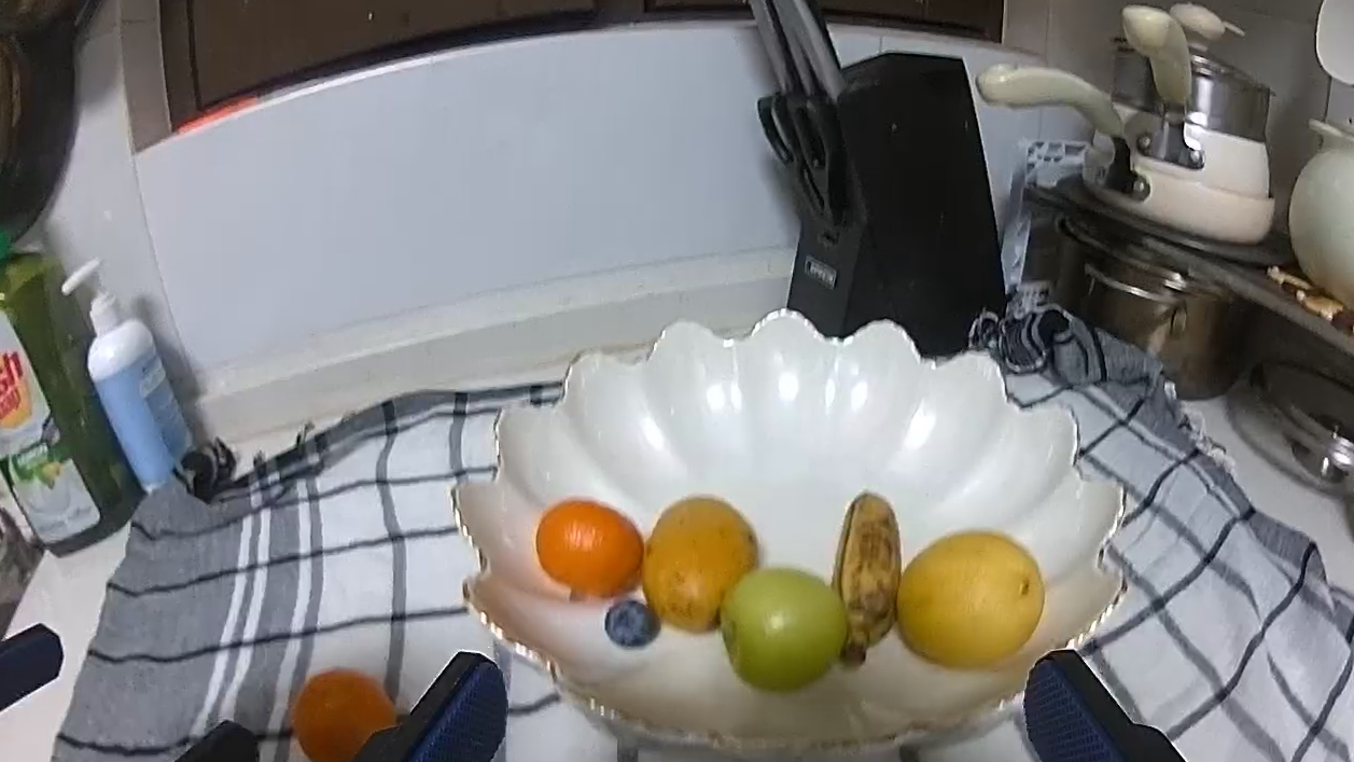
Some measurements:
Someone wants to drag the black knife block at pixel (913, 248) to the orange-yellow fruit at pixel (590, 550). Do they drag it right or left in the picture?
left
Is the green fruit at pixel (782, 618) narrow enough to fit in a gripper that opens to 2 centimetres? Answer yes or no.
no
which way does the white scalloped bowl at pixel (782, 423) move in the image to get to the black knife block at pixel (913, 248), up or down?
up
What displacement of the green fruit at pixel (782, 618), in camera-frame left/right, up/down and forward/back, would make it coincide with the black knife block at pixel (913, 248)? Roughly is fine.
right by 10 centimetres, up by 21 centimetres, forward by 20 centimetres
